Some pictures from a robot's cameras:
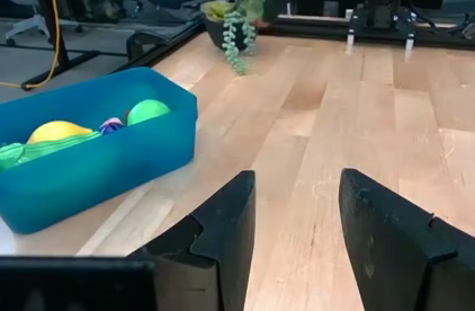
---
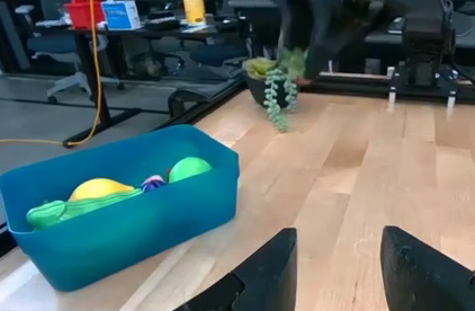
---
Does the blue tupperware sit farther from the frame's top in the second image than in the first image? yes
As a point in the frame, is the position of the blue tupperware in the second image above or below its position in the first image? below
